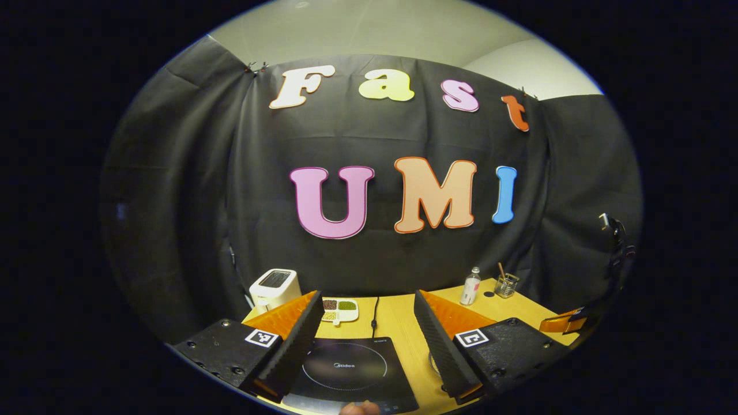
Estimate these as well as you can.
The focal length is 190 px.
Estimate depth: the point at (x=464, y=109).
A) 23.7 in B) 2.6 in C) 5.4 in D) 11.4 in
A) 23.7 in
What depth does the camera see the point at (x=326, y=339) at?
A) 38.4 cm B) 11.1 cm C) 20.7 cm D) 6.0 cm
A) 38.4 cm
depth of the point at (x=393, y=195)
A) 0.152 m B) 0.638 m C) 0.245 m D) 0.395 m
B) 0.638 m
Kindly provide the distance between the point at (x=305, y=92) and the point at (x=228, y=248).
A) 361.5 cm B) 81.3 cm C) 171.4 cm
B) 81.3 cm
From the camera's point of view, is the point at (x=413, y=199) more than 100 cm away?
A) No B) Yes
A) No
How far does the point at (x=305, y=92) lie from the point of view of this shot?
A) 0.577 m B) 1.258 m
A) 0.577 m
